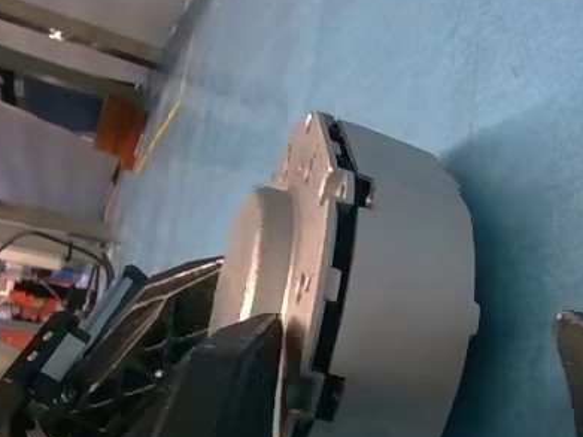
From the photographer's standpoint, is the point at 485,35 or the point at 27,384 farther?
the point at 27,384

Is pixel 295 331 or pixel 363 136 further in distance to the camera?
pixel 363 136

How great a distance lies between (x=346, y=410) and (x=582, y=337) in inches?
1.60

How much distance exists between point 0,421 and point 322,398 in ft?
0.445

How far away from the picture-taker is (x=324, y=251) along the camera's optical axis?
0.099 metres

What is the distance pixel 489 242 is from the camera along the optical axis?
12.3 centimetres

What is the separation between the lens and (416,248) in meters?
0.105

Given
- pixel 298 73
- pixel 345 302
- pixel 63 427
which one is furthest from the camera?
pixel 298 73

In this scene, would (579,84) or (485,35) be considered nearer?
(579,84)

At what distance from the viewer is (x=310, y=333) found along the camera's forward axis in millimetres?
97

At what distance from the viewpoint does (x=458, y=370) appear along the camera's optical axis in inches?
3.98

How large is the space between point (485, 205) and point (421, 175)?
20 mm

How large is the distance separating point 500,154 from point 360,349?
60 millimetres

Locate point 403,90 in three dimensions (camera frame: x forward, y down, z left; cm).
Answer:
(18.9, -4.1, -3.6)

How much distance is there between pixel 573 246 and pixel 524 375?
2.5cm

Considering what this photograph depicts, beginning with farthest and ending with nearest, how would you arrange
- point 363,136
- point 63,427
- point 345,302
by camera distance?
point 63,427
point 363,136
point 345,302

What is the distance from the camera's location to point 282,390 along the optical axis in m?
0.099

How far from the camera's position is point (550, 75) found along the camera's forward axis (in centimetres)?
12.2

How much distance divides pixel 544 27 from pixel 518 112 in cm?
2.0

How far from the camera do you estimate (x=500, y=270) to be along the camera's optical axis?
0.117 metres

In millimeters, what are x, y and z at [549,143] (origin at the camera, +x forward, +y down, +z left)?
(116, -15, -52)

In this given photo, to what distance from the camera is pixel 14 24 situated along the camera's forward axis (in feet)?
3.199

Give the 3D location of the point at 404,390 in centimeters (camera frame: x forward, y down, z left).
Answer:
(9.9, 3.0, -2.0)
